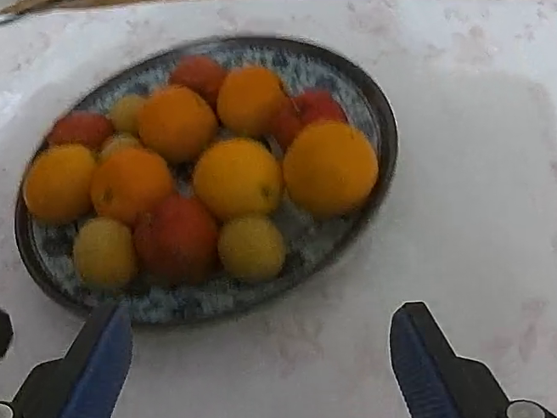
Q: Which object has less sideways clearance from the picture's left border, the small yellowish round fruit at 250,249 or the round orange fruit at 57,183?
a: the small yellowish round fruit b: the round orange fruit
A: b
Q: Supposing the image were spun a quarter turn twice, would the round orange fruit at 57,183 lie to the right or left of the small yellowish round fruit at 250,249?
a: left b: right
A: b
